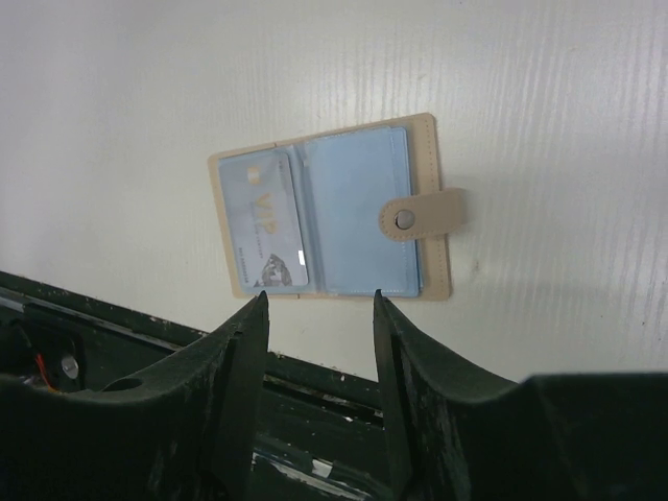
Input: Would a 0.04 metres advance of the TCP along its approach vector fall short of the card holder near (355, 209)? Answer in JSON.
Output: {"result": true}
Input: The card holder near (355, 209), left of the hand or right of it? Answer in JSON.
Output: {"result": "right"}
